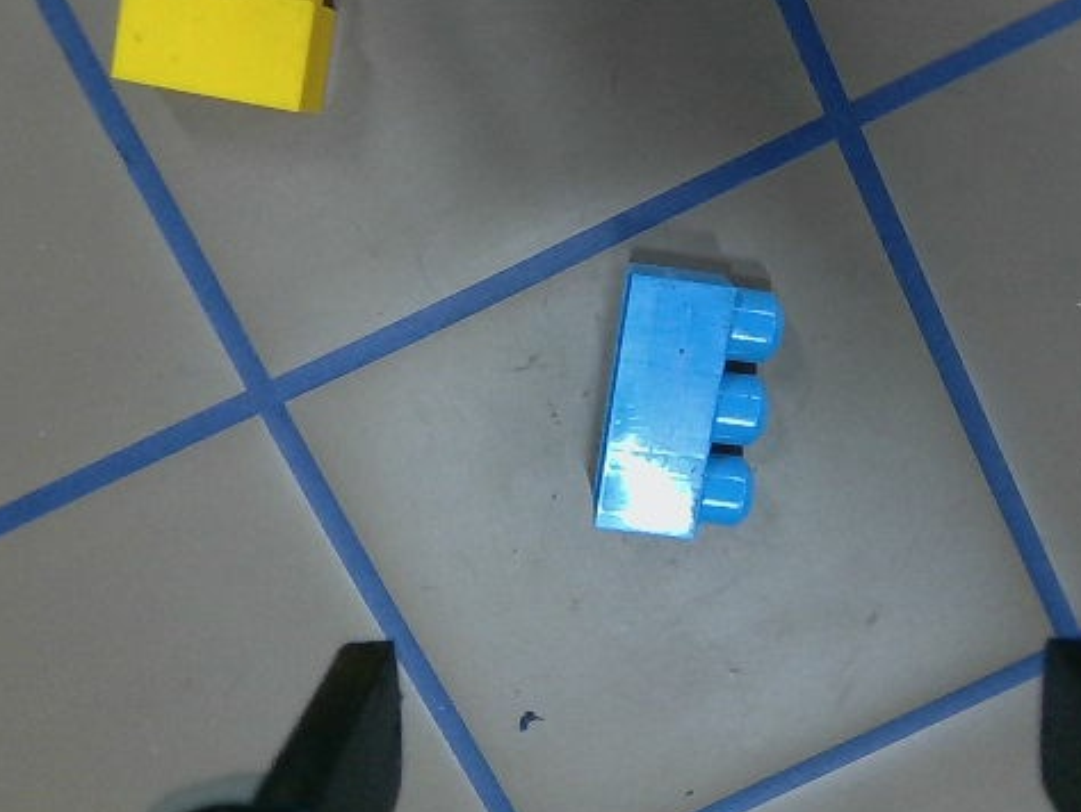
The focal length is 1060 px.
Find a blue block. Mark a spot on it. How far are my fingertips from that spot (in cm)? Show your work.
Where the fingertips would meet: pixel (726, 659), depth ≈ 16.0 cm
Blue block: pixel (687, 322), depth ≈ 37.1 cm
Forward = object depth - fingertip depth = 37.1 - 16.0 = 21.1 cm
Right of the fingertips ≈ 0.3 cm
Down from the fingertips ≈ -4.3 cm
Distance = √(forward² + right² + down²) = √(21.1² + 0.3² + (-4.3)²) = 21.5 cm
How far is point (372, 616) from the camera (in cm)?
41.7
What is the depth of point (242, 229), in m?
0.391
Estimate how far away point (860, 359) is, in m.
0.411
